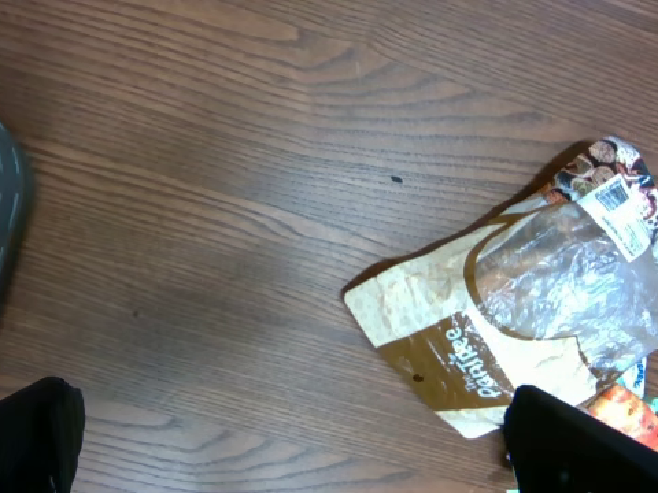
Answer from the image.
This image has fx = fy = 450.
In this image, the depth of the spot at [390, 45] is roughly 12.5 in.
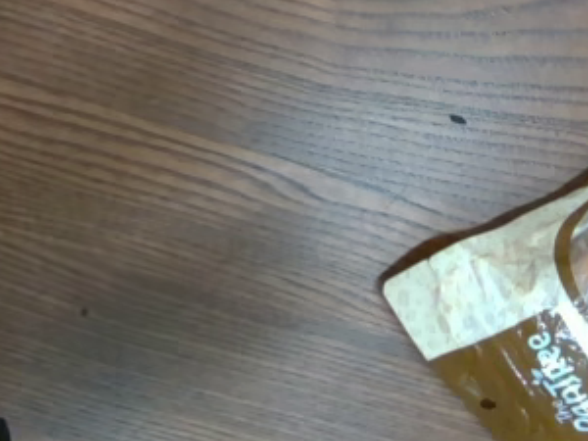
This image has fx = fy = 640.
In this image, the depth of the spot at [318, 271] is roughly 12.5 in.
